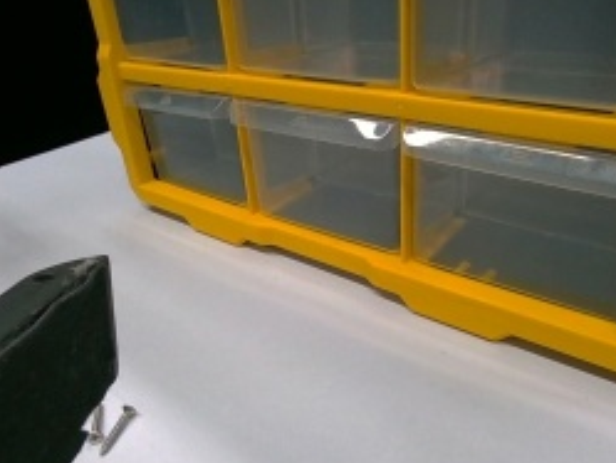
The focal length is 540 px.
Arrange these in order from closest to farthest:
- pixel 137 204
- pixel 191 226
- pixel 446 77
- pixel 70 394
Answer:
1. pixel 70 394
2. pixel 446 77
3. pixel 191 226
4. pixel 137 204

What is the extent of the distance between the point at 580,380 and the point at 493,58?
149 millimetres

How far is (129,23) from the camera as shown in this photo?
0.38 meters

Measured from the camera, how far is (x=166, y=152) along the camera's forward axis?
421 mm

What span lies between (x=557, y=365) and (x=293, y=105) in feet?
0.63

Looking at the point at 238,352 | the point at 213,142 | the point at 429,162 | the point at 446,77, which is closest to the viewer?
the point at 446,77

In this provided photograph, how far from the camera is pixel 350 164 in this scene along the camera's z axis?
0.994 ft

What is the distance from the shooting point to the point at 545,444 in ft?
0.70

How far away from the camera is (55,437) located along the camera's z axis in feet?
0.25

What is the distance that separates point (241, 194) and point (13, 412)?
0.32 metres

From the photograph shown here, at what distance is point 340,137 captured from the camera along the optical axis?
0.921ft

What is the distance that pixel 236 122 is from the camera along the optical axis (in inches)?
12.96

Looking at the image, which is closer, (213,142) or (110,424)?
(110,424)

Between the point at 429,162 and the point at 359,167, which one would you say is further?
the point at 359,167

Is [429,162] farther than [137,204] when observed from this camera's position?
No

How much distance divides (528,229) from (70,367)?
0.22m

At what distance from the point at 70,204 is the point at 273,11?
0.29 metres

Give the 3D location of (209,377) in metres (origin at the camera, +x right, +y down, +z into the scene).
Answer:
(-0.050, 0.073, 0.271)

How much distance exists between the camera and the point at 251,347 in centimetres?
28.8

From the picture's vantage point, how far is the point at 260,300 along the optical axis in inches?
12.78

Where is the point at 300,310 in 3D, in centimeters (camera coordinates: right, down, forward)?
(-0.4, 4.6, 31.2)

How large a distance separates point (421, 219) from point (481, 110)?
0.239ft

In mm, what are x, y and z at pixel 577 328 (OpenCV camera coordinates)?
(123, 44, 241)
